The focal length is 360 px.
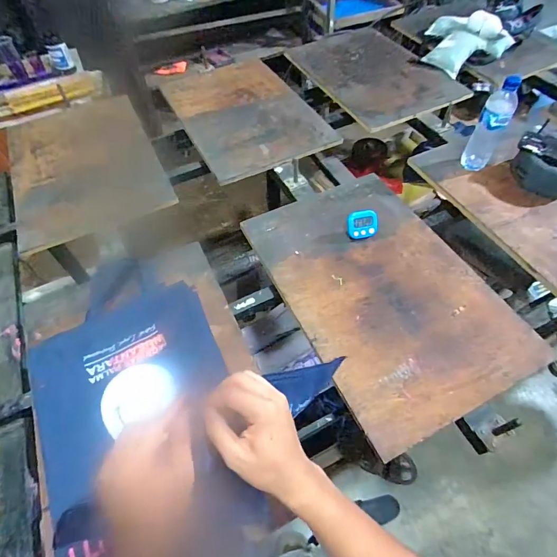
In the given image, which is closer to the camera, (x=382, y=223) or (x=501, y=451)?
(x=382, y=223)

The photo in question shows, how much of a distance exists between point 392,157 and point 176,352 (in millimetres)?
1764

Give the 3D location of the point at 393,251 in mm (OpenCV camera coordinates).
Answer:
(264, -62, 825)

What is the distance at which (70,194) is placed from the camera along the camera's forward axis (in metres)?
1.041

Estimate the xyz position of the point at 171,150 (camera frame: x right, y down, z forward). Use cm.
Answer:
(-41.2, -49.4, 139.0)

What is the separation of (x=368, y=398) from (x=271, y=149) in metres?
0.775

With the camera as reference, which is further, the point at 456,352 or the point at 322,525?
the point at 456,352

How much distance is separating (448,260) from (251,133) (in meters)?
0.735

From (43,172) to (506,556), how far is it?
190.2 centimetres

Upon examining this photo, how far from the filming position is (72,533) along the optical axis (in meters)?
0.509

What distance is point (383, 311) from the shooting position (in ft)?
2.422

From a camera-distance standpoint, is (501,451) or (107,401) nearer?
(107,401)

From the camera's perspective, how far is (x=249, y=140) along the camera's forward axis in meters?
1.145

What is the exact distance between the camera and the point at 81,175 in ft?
3.559

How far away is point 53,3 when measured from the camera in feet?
6.479

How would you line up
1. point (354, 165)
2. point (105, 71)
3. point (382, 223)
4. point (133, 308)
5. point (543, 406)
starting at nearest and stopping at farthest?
point (133, 308) < point (382, 223) < point (543, 406) < point (354, 165) < point (105, 71)

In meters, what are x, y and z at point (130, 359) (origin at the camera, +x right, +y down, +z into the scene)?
(-0.282, 0.154, 0.686)

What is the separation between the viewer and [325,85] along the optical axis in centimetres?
136.7

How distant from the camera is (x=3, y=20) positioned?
2.051 m

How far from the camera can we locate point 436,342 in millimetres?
696

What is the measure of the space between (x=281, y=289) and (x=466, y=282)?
376mm

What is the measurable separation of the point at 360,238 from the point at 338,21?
2.009 metres

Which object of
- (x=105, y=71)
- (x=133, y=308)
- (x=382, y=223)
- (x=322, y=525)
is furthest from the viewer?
(x=105, y=71)
